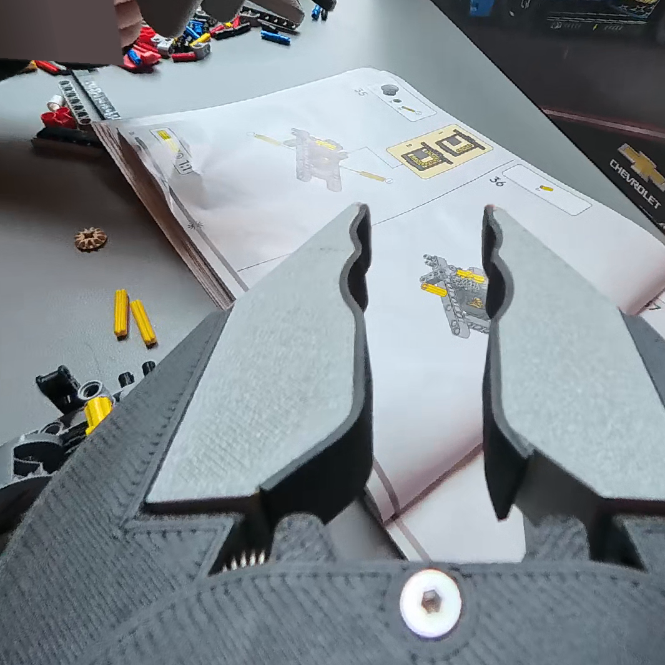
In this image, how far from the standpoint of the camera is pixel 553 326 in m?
0.086

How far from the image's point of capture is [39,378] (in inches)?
7.45

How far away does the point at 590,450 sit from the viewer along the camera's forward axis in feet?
0.220

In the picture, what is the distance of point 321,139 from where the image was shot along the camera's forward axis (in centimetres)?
30.6

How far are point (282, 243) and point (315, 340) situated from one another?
0.164 m

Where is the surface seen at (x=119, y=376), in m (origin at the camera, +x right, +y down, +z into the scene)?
(-0.074, 0.013, 0.206)

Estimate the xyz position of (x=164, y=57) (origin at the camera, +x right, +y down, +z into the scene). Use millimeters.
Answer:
(-119, -203, 368)

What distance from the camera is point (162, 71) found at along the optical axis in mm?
357

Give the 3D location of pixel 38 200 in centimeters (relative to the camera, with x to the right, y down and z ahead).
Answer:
(-14.3, -7.0, 27.8)

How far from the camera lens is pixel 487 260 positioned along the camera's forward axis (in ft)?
0.391

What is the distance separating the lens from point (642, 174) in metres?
0.260

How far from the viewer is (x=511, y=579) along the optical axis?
5.3 cm

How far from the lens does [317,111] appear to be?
32.6 cm
